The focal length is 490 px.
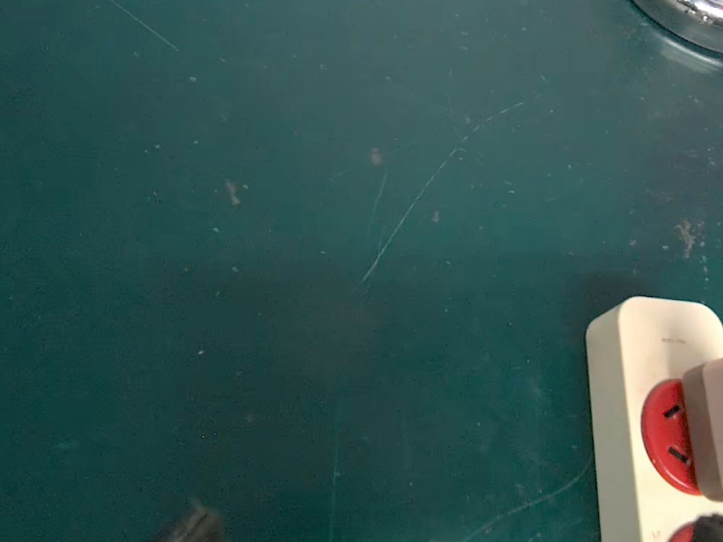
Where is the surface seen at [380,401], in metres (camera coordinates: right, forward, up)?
(0.008, 0.186, -0.046)

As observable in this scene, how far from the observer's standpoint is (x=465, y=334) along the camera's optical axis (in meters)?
0.20

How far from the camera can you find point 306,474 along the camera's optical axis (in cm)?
17.7

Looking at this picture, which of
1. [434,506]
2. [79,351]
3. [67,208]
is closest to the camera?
[434,506]

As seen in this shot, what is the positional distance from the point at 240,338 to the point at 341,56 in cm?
13.8

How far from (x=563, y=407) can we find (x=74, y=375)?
176 mm

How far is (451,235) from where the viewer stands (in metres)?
0.21

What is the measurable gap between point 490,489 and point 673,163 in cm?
18.1

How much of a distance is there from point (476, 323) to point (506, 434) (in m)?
0.04

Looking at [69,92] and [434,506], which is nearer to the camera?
[434,506]

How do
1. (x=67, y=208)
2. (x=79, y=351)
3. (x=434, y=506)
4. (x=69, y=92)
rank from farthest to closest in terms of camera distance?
(x=69, y=92), (x=67, y=208), (x=79, y=351), (x=434, y=506)

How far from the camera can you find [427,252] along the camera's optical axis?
0.21 meters

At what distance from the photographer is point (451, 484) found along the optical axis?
0.17m

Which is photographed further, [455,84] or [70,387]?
[455,84]

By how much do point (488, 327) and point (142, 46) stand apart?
195 millimetres

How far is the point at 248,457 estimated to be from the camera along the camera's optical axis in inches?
7.06

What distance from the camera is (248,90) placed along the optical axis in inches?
9.35

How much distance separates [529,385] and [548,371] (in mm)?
10

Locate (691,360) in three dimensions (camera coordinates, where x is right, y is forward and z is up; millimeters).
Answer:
(122, 162, -32)

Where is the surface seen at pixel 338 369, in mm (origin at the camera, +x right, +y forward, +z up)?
(-7, 190, -35)

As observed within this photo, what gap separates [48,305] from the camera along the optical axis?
20.0 centimetres

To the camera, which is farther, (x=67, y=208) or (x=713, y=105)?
(x=713, y=105)

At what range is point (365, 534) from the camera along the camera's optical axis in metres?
0.17
